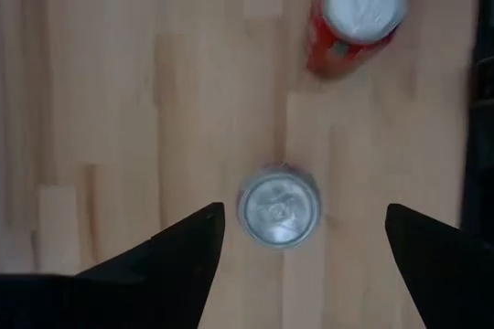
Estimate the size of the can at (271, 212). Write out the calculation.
Physical size ≈ 5.9 cm
Edges: (246, 231), (315, 182)
Size in pixels = √((315 - 246)² + (231 - 182)²) = 85 px
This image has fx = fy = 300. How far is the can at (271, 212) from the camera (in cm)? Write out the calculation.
Distance from the camera = focal length · physical size / size in pixels = 300 · 5.9 / 85 = 20.8 cm
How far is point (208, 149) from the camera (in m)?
0.320
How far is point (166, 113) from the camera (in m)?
0.316
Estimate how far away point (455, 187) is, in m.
0.327
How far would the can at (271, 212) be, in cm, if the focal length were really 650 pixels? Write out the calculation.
Distance from the camera = focal length · physical size / size in pixels = 650 · 5.9 / 85 = 45.1 cm
